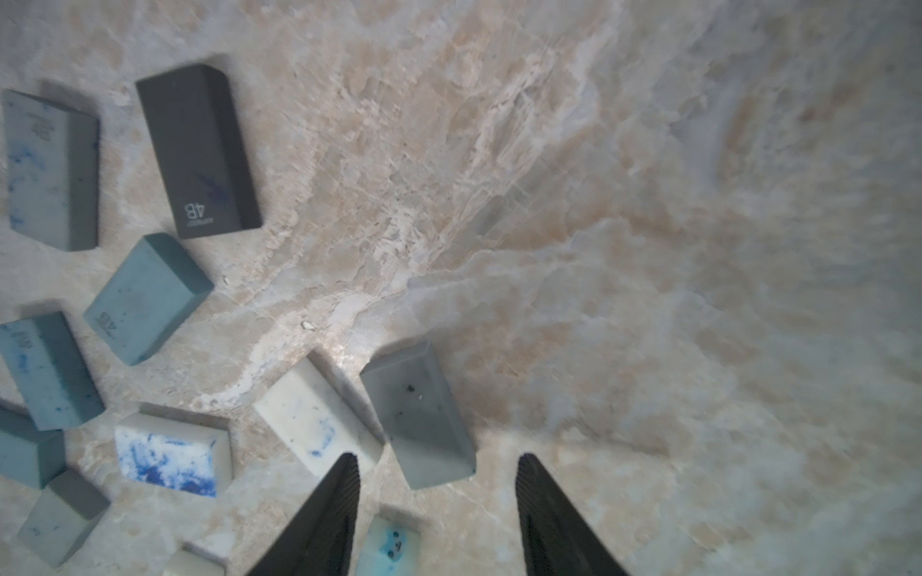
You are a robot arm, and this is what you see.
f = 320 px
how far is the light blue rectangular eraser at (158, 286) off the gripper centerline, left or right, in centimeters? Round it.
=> 10 centimetres to the left.
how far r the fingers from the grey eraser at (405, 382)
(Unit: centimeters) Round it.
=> 3 centimetres.
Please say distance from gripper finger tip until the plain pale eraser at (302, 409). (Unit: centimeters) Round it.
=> 5 centimetres.
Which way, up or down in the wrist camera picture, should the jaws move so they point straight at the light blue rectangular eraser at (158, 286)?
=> Up.
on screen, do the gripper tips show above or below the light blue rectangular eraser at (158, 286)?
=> Below.
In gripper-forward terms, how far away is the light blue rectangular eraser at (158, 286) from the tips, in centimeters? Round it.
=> 4 centimetres.
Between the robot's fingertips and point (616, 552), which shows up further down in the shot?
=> Point (616, 552).
